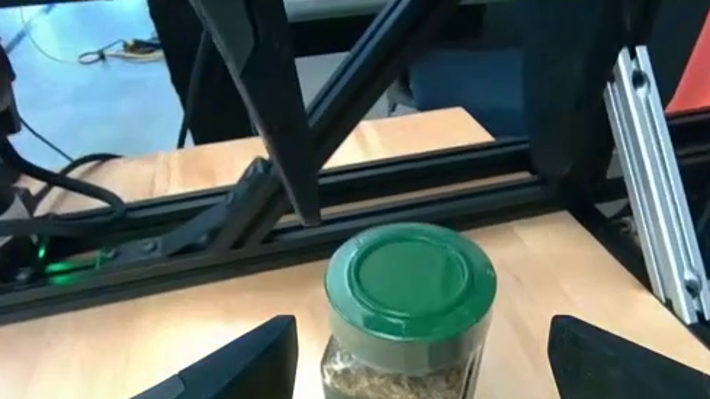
Measured in the wrist cam image, the round green-lidded jar at (410, 357)'s vertical distance from the end effector's aim line is 0.4 centimetres down.
The horizontal offset in the image from the tool tip to the black frame rail at (344, 214) is 3.2 centimetres left.
To line the gripper up with the round green-lidded jar at (410, 357), it needs to move 0.3 centimetres left.
